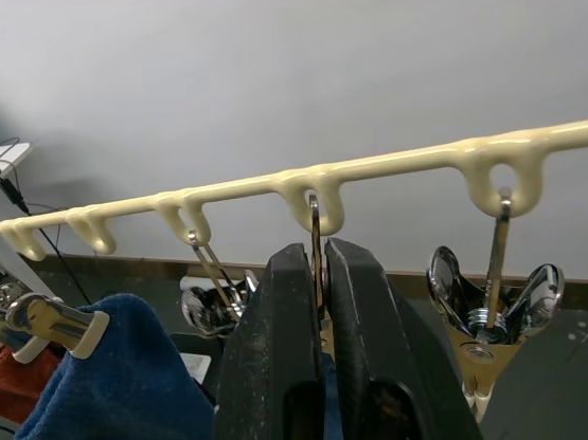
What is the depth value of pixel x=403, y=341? 67 millimeters
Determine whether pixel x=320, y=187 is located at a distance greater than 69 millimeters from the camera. Yes
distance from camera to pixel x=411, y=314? 73 millimeters
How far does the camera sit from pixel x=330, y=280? 95 millimeters
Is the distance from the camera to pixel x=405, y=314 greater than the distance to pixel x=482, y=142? No
